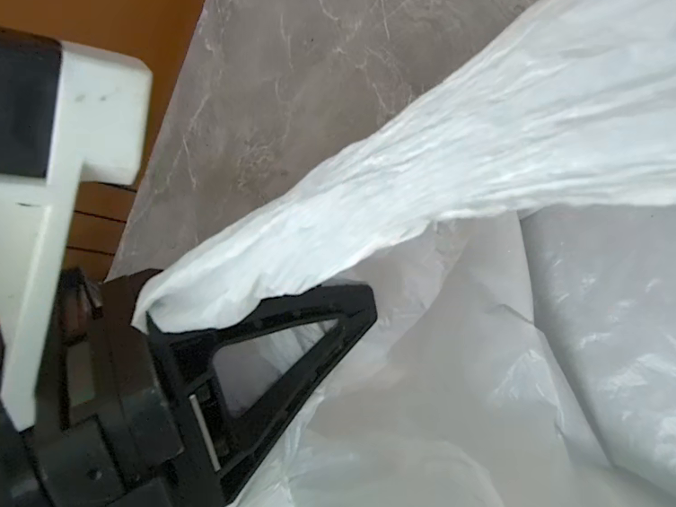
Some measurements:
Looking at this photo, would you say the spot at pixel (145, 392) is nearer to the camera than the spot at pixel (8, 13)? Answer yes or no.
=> Yes.
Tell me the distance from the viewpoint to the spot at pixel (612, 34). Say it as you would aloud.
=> Ten centimetres.
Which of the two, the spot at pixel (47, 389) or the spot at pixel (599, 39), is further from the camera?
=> The spot at pixel (47, 389).
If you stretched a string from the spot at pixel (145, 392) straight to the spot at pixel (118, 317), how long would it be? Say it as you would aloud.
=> Three centimetres.
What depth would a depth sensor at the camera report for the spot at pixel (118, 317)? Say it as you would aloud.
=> Twenty centimetres.
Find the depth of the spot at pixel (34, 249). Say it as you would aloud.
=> Eighteen centimetres.
